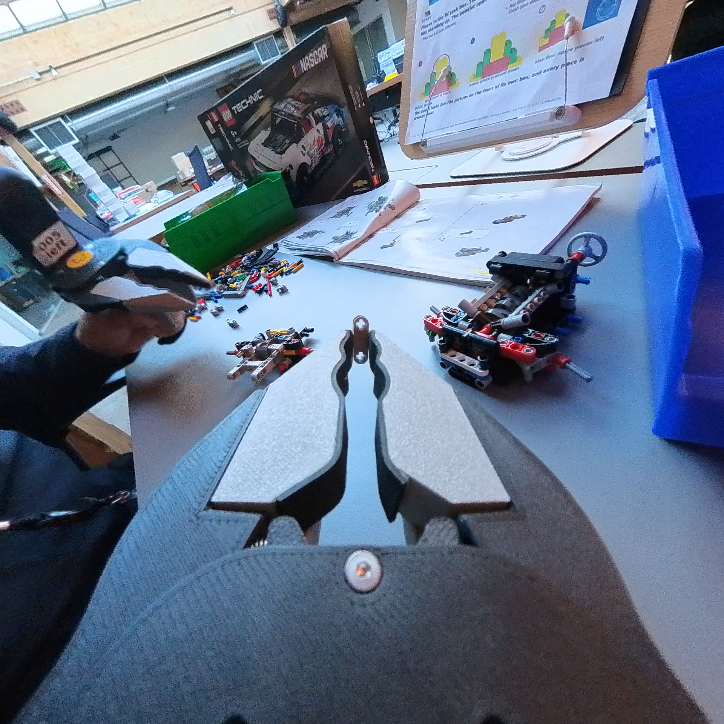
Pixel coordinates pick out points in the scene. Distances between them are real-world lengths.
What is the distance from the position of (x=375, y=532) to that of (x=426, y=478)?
4.58 inches

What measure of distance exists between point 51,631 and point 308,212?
778 millimetres

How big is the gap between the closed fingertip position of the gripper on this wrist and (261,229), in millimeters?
655

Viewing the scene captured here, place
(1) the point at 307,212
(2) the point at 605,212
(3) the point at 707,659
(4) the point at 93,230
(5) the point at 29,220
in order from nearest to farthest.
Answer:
(3) the point at 707,659 → (5) the point at 29,220 → (2) the point at 605,212 → (1) the point at 307,212 → (4) the point at 93,230

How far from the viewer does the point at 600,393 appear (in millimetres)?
176

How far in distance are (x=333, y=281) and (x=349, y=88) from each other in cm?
42.2

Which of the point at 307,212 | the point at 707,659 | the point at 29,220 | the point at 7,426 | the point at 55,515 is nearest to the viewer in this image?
the point at 707,659

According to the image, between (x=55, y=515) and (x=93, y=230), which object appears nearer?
(x=55, y=515)

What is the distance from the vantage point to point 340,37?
0.527m

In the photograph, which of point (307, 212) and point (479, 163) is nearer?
point (479, 163)

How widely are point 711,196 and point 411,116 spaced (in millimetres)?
410

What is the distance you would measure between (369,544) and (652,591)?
0.116 metres

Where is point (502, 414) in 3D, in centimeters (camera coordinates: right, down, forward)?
(8.7, 3.2, 18.8)

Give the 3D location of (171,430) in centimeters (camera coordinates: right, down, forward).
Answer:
(-18.8, 6.7, 30.0)

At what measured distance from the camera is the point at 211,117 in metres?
0.751

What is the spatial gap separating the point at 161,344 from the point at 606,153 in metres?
0.661

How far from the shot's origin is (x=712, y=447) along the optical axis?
140 millimetres

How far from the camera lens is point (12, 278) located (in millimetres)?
4674

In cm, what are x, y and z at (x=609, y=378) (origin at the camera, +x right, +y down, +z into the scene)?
(14.7, 1.0, 18.1)

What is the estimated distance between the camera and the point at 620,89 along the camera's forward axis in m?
0.311

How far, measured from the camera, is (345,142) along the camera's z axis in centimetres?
62.1

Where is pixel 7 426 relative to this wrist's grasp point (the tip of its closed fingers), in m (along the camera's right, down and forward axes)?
(-0.418, 0.090, 0.206)

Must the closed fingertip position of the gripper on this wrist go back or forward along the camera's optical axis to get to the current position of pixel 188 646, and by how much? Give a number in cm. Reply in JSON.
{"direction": "back", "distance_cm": 11.1}

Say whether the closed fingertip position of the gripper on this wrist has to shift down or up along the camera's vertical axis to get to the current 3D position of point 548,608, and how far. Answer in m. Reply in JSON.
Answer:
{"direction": "down", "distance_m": 0.051}

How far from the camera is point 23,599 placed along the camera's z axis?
0.705 feet

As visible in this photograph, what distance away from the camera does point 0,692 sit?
0.632 ft
